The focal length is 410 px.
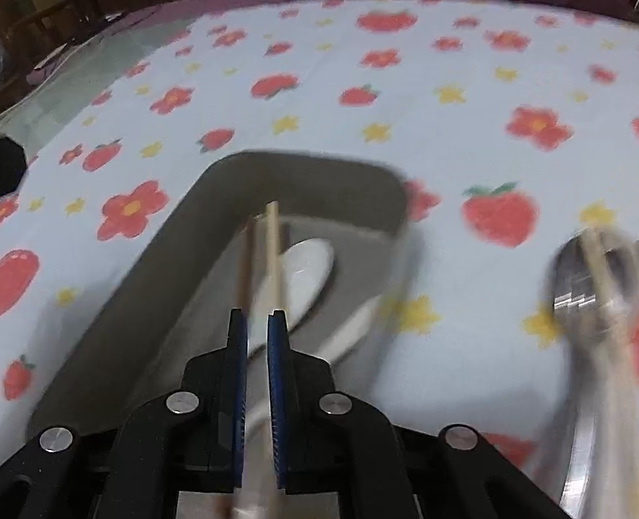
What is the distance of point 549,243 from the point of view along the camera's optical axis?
0.217 m

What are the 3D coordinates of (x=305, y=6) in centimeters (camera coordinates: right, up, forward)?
(-0.9, 39.9, 55.2)

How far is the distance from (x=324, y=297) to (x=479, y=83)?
25.8 cm

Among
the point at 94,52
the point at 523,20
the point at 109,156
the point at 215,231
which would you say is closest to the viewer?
the point at 215,231

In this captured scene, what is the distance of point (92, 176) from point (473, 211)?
0.351 m

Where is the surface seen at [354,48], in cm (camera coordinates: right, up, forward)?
(4.7, 23.7, 41.6)

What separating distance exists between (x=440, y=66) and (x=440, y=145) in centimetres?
13.1

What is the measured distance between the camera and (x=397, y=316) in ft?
0.691

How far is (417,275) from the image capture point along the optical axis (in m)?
0.224

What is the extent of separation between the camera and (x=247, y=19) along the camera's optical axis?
1.847 ft

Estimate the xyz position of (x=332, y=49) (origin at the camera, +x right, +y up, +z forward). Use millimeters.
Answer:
(22, 241, 425)

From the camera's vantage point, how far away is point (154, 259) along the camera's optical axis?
20.2cm

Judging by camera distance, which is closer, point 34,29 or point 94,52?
point 94,52

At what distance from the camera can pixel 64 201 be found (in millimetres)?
342

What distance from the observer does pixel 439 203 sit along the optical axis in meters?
0.253

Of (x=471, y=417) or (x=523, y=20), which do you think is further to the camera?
(x=523, y=20)

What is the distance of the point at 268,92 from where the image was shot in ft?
1.261

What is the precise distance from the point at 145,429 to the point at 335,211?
7.41 inches

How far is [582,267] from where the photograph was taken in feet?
0.570

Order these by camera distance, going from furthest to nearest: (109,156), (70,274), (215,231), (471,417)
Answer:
(109,156) > (70,274) > (215,231) > (471,417)

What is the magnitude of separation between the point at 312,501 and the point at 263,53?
1.550ft

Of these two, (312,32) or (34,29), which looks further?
(34,29)

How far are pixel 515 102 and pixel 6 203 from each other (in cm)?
55.3
